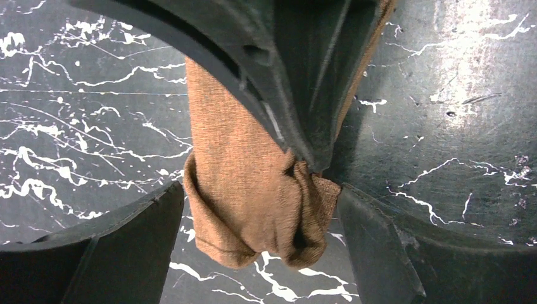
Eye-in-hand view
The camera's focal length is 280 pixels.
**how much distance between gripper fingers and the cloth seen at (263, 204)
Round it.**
Estimated at 5 cm.

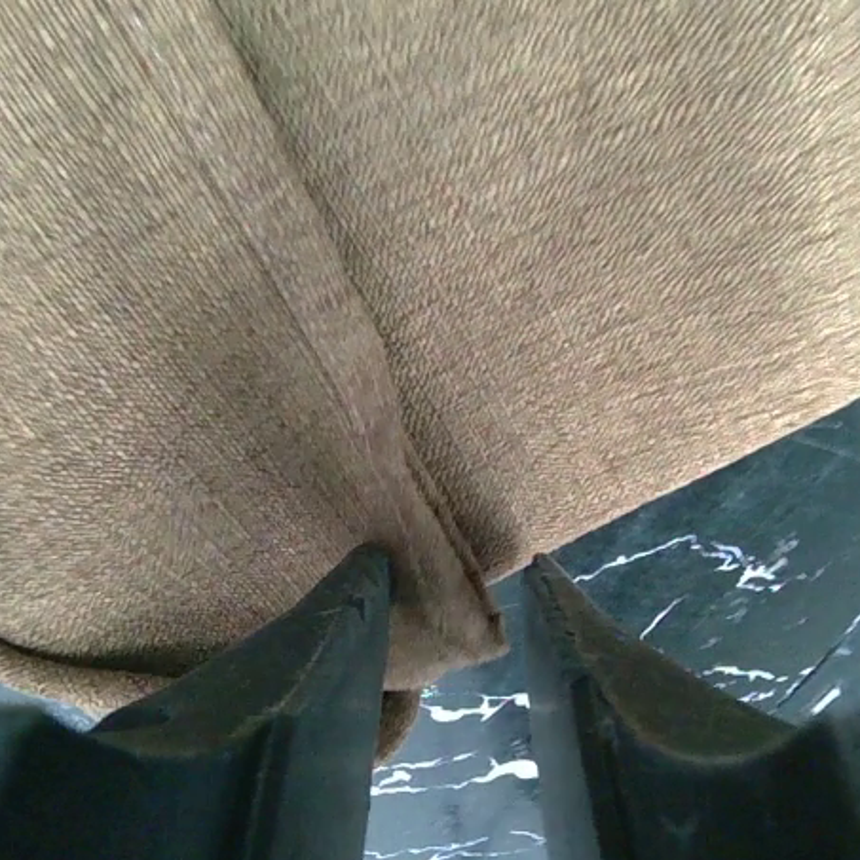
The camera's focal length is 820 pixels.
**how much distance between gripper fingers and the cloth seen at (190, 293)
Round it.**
Estimated at 7 cm.

